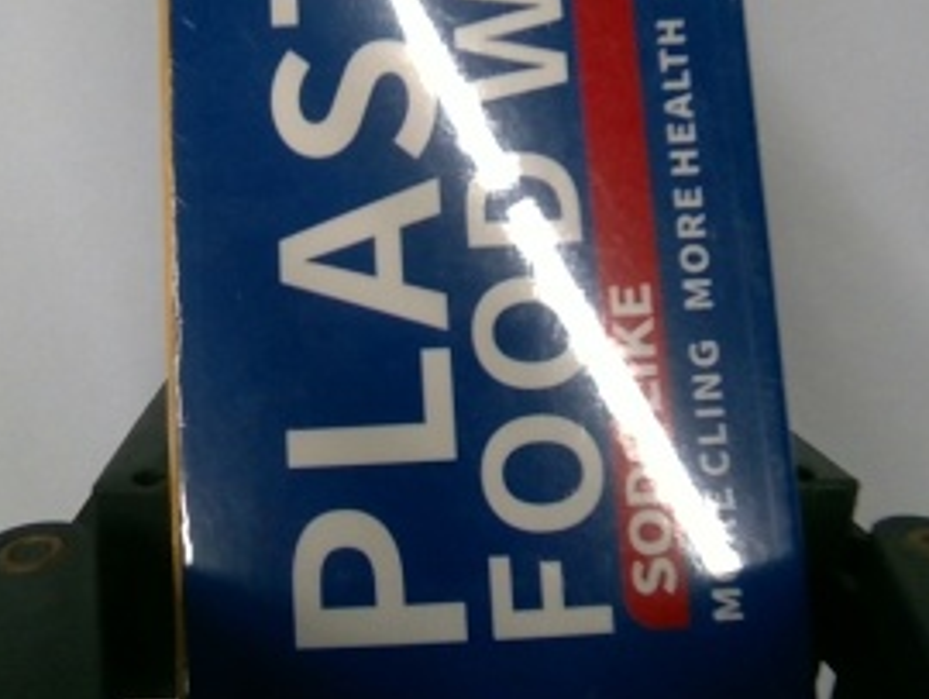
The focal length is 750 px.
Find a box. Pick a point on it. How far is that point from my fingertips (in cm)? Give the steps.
Where the fingertips would meet: at (429, 398), depth ≈ 11.2 cm
Box: at (490, 549), depth ≈ 6.7 cm
Forward = object depth - fingertip depth = 6.7 - 11.2 = -4.5 cm
Right of the fingertips ≈ 0.2 cm
Down from the fingertips ≈ 1.1 cm
Straight-line distance = sqrt(forward^2 + right^2 + down^2) = sqrt((-4.5)^2 + 0.2^2 + 1.1^2) = 4.6 cm
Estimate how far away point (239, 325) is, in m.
0.070
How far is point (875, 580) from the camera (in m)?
0.067
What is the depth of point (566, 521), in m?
0.068
